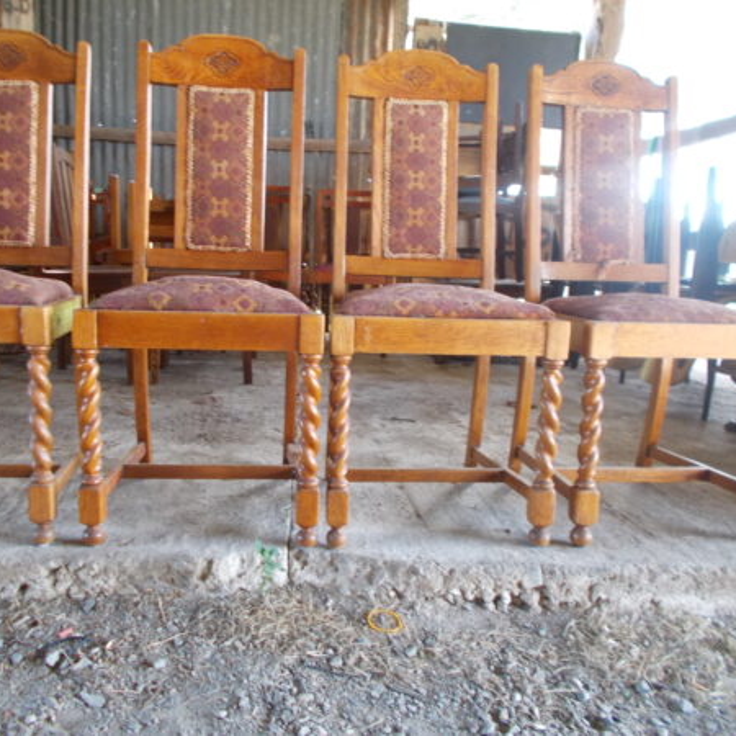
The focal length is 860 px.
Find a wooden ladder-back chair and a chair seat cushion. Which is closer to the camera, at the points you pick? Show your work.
Wooden ladder-back chair: pixel (210, 247), depth ≈ 189.2 cm
Chair seat cushion: pixel (653, 309), depth ≈ 166.3 cm
Comparison: 166.3 < 189.2
Closer: chair seat cushion
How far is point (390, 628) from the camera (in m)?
1.491
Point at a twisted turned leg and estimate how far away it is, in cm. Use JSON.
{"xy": [41, 445], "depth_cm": 157.9}
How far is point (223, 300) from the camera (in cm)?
159.2
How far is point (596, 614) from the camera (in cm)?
155.2
